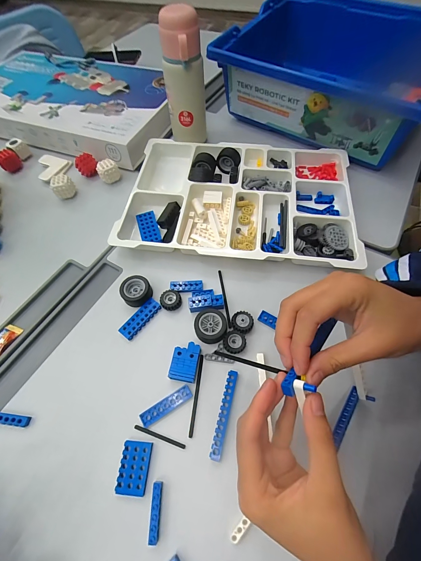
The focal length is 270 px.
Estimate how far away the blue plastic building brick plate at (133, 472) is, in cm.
28.5
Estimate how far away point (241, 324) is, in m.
0.35
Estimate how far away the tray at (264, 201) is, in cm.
46.6
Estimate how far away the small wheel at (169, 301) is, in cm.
37.9
